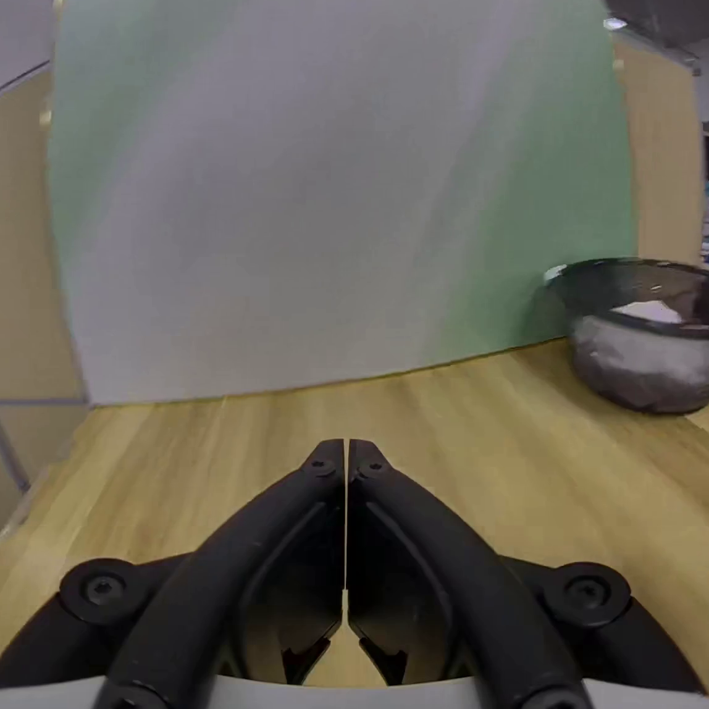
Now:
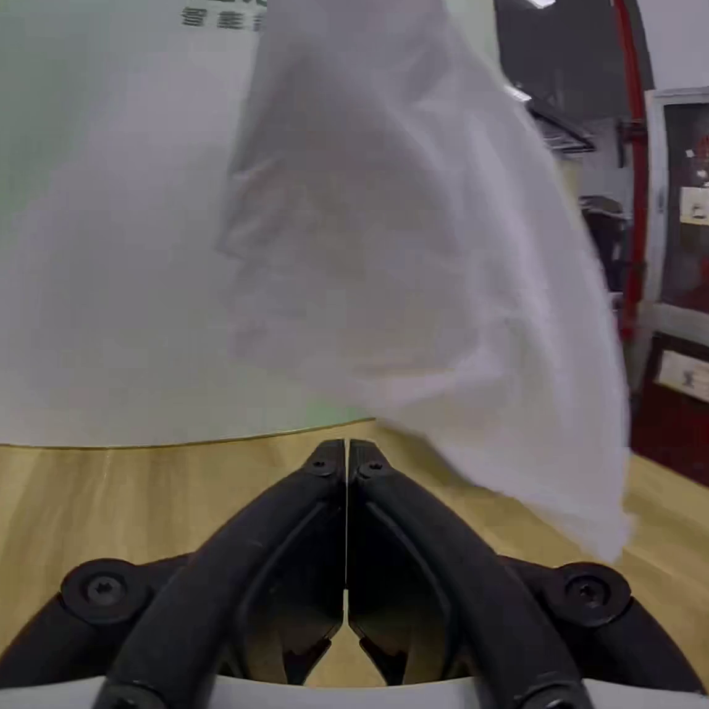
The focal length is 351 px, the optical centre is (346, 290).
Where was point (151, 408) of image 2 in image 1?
[269, 349]
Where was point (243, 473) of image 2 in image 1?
[372, 412]
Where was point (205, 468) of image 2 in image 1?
[330, 409]
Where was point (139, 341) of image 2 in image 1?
[253, 276]
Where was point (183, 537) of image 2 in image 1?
hidden
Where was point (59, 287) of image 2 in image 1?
[163, 231]
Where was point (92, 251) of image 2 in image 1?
[195, 188]
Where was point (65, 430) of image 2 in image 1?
[177, 381]
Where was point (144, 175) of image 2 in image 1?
[241, 105]
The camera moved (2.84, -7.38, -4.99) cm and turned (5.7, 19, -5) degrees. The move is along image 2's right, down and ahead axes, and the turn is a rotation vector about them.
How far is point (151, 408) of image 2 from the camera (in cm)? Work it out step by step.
In image 1: (269, 349)
Lens distortion: too large to triangulate
Depth by eye ≈ 52.2 cm
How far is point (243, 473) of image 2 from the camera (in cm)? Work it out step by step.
In image 1: (372, 412)
Lens distortion: too large to triangulate
Depth by eye ≈ 49.5 cm
